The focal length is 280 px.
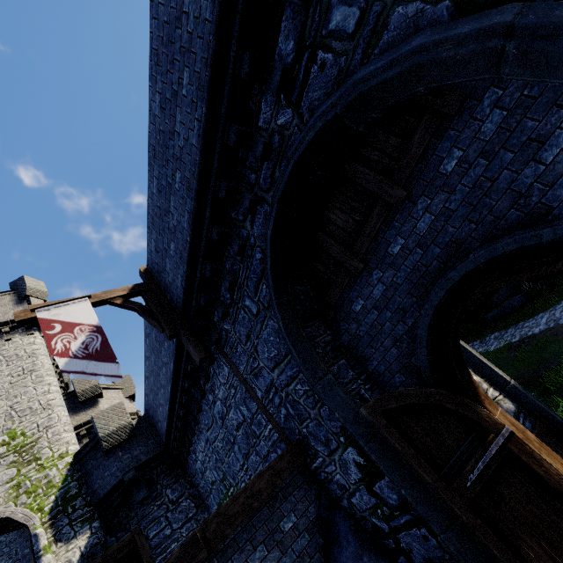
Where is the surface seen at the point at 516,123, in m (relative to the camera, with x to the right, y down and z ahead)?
(2.69, -1.81, 3.22)

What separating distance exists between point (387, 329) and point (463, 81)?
3634mm

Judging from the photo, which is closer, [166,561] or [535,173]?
[535,173]

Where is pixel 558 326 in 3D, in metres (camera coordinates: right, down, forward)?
(11.87, 1.94, 12.08)

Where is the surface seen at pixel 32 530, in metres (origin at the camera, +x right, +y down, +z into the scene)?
(-9.86, 9.89, 11.16)

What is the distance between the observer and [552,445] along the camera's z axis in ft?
18.3

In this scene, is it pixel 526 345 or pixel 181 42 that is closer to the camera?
pixel 181 42

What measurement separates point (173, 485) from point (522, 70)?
1696 centimetres

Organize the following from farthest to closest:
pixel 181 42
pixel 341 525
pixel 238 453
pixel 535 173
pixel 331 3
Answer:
1. pixel 238 453
2. pixel 341 525
3. pixel 181 42
4. pixel 331 3
5. pixel 535 173

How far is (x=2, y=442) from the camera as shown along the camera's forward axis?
13.0m

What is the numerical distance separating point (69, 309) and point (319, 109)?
738 cm

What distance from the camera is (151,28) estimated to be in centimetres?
562

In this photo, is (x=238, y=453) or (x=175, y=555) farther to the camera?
(x=238, y=453)

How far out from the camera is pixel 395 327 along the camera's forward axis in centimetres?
493

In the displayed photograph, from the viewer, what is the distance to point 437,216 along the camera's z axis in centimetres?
404

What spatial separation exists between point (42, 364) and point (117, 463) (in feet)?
25.9

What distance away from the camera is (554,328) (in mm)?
12180

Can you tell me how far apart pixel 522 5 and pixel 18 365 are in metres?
22.4

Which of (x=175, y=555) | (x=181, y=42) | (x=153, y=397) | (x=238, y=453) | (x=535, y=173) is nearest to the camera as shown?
(x=535, y=173)

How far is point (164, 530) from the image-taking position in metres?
11.8

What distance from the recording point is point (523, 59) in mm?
2281

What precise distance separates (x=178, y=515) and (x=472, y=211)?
15695 mm

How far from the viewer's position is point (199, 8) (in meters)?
4.46
